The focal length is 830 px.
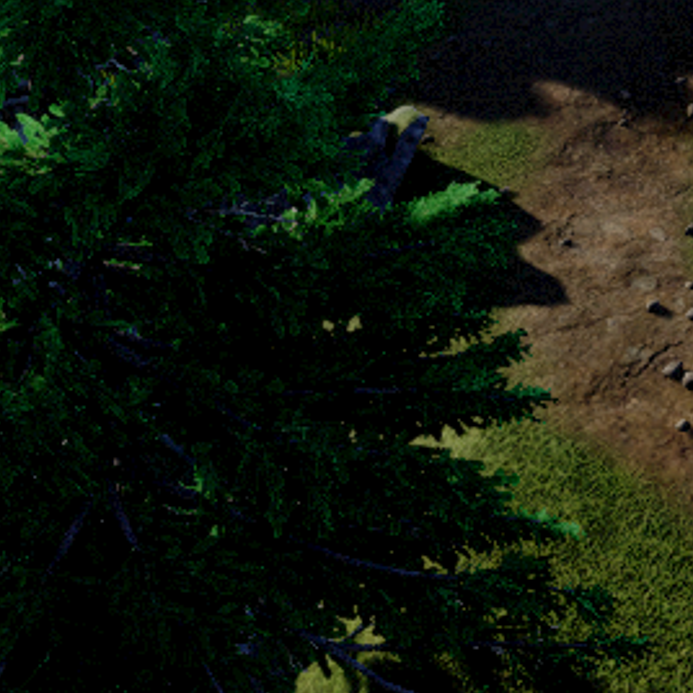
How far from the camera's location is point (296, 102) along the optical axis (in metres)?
3.15

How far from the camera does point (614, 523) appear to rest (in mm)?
8211

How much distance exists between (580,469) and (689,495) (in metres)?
1.16

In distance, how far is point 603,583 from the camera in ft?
25.4

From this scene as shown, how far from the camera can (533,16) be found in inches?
704

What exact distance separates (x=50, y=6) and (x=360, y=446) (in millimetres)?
2317

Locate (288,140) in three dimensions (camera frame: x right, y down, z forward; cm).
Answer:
(-24, -92, 371)

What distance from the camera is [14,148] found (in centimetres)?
436

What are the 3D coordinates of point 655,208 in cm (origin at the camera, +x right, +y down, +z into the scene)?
(509, -226, 1276)

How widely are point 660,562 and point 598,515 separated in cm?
77

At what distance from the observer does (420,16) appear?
4317 mm

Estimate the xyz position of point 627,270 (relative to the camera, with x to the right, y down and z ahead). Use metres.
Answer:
(4.12, -1.11, 11.51)

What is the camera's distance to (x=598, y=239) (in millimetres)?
12224

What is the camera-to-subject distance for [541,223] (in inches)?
501

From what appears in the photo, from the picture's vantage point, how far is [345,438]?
4.48 meters
